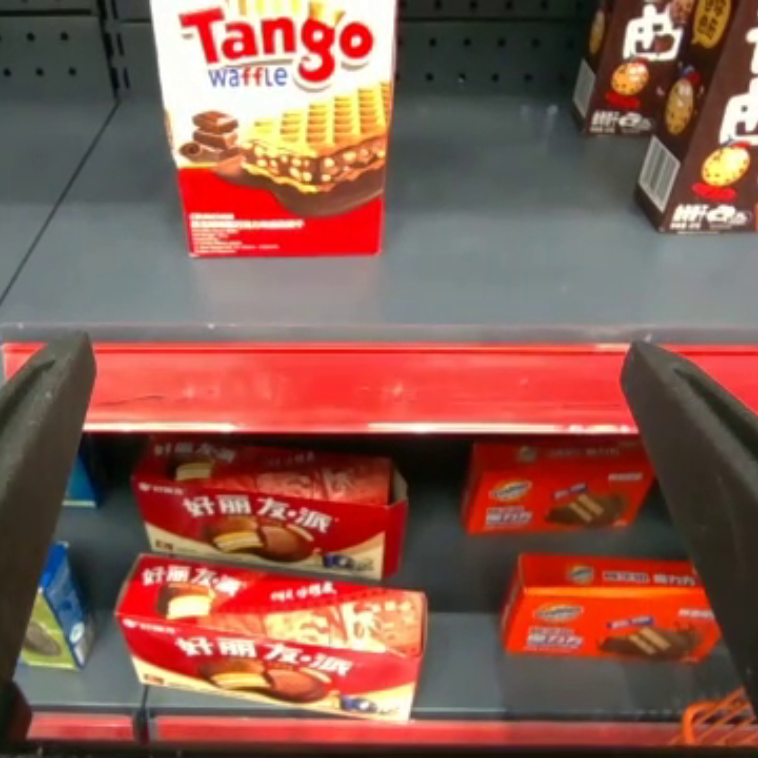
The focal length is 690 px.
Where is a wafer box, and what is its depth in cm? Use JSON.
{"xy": [283, 127], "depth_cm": 30.0}
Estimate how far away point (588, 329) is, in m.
0.299
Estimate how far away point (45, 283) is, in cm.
33.5
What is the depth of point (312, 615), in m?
0.517
